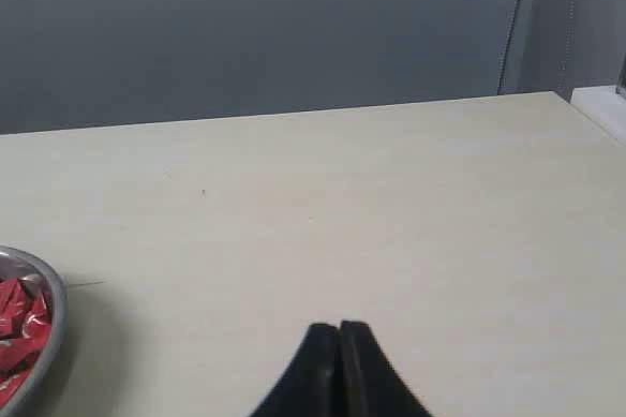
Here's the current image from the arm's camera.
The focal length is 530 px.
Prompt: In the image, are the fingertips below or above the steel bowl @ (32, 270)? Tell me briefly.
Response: The fingertips appear below the steel bowl @ (32, 270) in the image.

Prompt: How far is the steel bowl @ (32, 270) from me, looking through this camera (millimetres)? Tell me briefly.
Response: Its depth is about 364 mm.

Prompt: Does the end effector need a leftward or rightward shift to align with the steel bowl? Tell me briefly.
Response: Left, judging by the image.

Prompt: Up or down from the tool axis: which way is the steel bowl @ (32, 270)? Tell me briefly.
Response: The gripper should go down.

